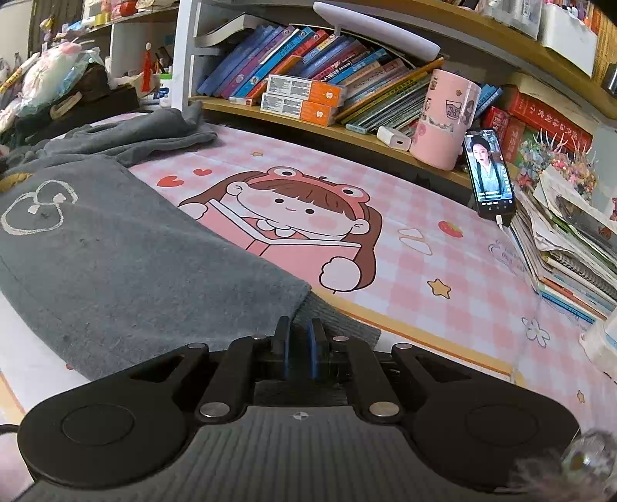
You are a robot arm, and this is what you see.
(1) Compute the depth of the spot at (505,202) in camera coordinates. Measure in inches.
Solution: 14.9 in
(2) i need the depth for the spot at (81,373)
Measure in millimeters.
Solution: 111 mm
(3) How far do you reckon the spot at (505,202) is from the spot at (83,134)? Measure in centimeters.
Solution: 71.8 cm
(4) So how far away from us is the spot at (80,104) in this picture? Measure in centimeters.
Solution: 49.3 cm
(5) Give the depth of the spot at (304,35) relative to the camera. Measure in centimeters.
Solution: 44.9 cm
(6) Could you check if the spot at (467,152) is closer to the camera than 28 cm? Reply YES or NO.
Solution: NO
